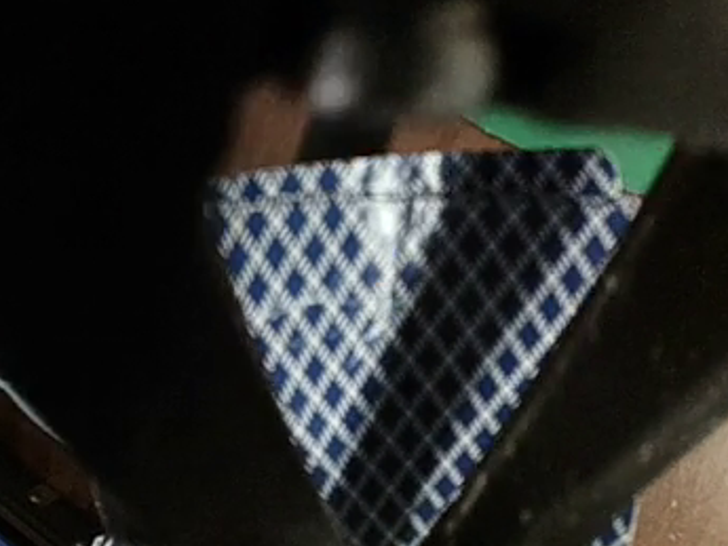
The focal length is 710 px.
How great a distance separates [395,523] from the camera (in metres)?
0.071

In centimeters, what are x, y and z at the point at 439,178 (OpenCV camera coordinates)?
(0.7, -0.9, 6.6)

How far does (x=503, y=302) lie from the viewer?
0.225 ft

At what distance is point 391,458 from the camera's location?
0.230 feet

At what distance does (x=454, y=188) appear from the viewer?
2.62 inches

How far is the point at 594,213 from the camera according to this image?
6.7 centimetres

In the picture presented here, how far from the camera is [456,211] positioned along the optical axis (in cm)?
6.7

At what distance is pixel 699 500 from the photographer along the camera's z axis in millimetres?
223

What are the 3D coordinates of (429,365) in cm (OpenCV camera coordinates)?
(0.6, 0.9, 6.9)

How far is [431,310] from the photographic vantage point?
68 mm

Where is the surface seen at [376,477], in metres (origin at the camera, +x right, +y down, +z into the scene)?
(0.001, 0.021, 0.070)

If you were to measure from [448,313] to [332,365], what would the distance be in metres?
0.012

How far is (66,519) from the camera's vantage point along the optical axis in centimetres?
27.7
